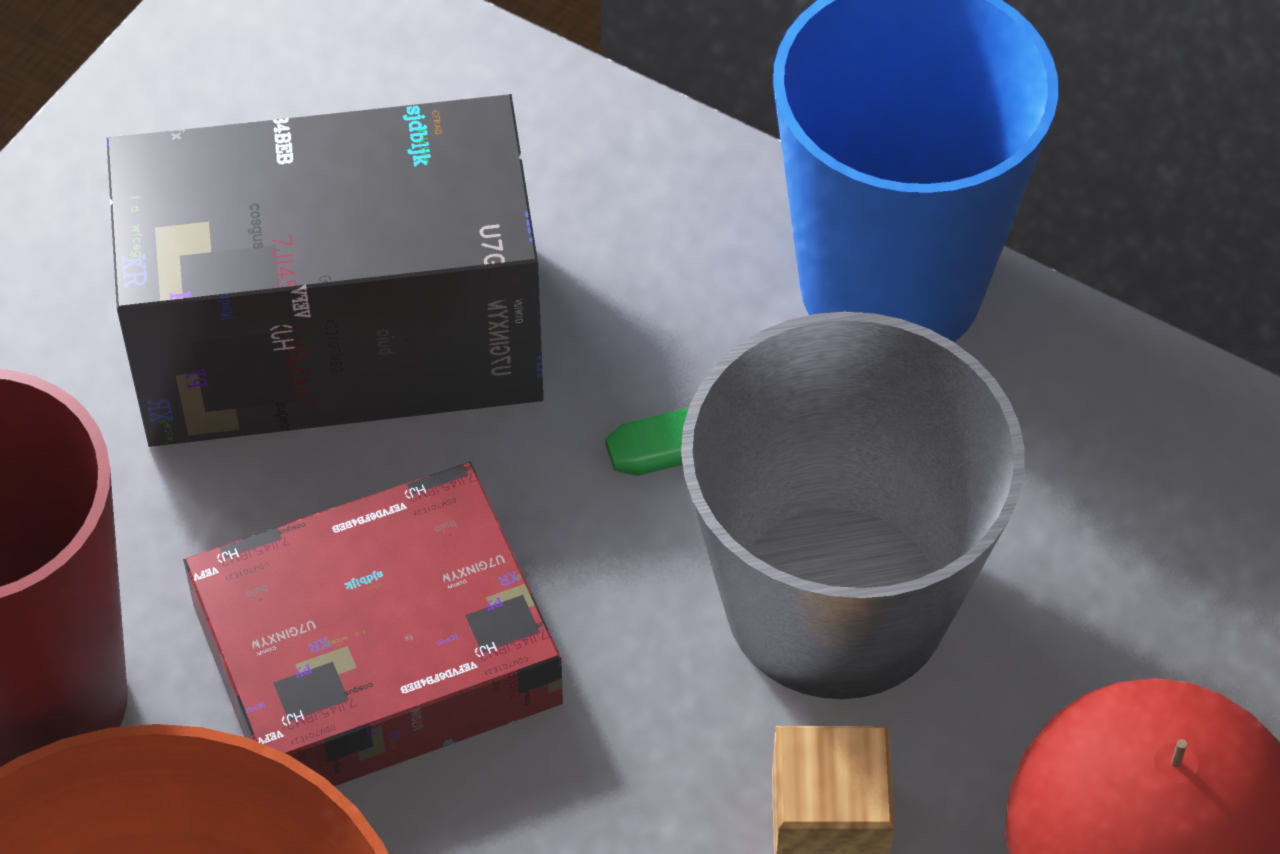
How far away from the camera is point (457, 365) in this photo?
35.76 inches

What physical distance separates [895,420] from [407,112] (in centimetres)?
16.9

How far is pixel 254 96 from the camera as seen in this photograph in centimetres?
99.7

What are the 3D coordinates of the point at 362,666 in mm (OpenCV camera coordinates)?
(-76, 66, 848)

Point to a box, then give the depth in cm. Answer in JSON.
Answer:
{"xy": [326, 269], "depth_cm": 87.0}

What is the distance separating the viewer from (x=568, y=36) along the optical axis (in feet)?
7.418

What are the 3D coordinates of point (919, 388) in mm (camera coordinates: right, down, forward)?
(78, -11, 861)

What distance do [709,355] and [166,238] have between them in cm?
17.1

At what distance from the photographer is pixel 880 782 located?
825 millimetres

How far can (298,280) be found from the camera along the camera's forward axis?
0.868 meters

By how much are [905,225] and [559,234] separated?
0.139 metres

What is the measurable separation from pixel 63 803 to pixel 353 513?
11.7 cm

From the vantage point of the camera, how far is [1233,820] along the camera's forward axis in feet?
2.549

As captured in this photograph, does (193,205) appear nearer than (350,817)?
No

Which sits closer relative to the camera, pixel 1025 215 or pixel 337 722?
pixel 337 722

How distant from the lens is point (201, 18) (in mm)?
1016

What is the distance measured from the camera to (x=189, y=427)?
0.915 metres
